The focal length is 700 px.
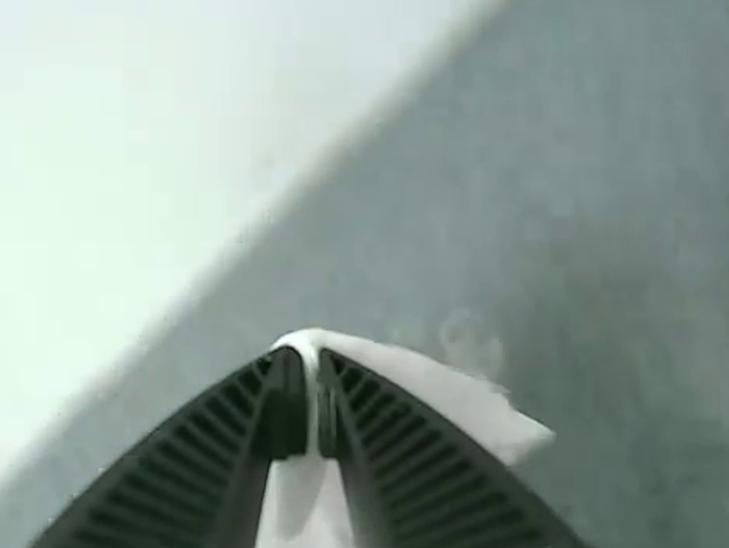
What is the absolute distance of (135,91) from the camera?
0.442 meters

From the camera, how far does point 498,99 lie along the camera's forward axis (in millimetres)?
504

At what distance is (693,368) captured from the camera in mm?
352

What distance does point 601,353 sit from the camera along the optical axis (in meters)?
0.377

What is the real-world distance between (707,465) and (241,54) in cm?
35.9

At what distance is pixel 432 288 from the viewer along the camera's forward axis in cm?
44.6

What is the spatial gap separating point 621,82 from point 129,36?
12.34 inches

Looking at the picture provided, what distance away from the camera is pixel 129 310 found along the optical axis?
515mm

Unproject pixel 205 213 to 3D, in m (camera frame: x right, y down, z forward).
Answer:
(-0.118, -0.045, 0.518)

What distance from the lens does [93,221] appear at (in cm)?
47.7

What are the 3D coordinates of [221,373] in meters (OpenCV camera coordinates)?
(-0.099, 0.068, 0.487)

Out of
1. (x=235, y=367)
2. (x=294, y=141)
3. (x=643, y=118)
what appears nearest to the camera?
(x=643, y=118)

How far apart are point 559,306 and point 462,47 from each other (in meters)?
0.247

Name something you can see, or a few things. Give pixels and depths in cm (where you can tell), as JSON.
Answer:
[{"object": "grey carpeted table", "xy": [662, 260], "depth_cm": 38.8}, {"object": "white shirt", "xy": [430, 389]}]

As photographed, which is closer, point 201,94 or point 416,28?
point 201,94

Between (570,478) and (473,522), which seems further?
(570,478)

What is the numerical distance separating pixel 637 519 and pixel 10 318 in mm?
402

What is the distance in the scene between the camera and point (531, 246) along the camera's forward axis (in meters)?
0.430
